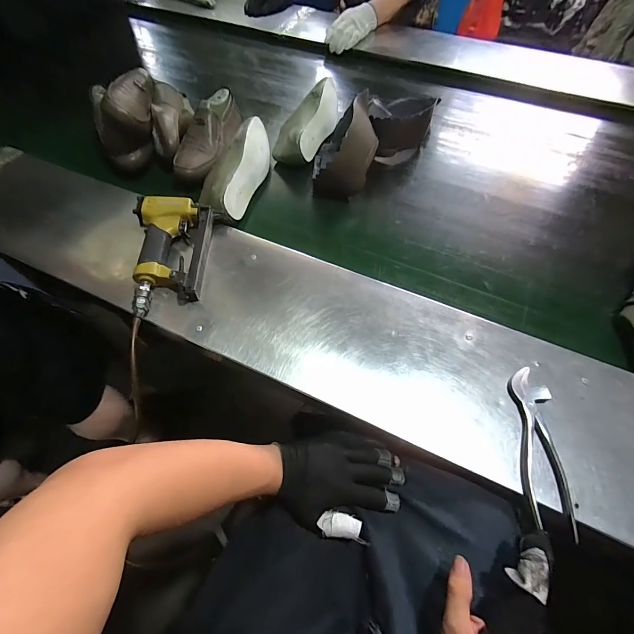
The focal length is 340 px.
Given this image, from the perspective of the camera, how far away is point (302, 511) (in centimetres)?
40.5

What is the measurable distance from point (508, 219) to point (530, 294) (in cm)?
17.8

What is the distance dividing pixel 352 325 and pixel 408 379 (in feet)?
0.36

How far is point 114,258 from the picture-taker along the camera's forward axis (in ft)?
2.87

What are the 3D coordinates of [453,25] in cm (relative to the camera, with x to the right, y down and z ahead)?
(69.8, -148.8, 172.8)

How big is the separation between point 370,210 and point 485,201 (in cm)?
23.1

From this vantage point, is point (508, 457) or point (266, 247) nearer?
point (508, 457)

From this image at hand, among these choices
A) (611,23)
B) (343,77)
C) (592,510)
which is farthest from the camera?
(611,23)

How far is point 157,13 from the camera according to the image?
131.8 cm

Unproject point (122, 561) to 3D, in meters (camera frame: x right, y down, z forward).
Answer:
(-0.128, 0.161, 0.223)

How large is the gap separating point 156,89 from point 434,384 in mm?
921

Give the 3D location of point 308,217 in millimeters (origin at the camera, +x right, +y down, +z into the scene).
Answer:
(-17, -211, 716)

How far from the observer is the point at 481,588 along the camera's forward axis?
354mm

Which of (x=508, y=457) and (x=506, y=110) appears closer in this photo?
(x=508, y=457)

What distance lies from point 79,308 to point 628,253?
1.03 meters

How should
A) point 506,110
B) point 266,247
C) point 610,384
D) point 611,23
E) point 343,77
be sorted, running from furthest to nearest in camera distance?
1. point 611,23
2. point 343,77
3. point 506,110
4. point 266,247
5. point 610,384

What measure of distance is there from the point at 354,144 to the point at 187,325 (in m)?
0.43

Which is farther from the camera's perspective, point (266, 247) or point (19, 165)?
point (19, 165)

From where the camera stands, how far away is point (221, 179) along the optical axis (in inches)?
24.53

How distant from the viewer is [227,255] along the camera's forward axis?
0.57 metres

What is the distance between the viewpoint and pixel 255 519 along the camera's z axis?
0.45 meters

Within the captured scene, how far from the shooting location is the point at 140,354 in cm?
97.1

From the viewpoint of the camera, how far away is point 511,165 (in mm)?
758
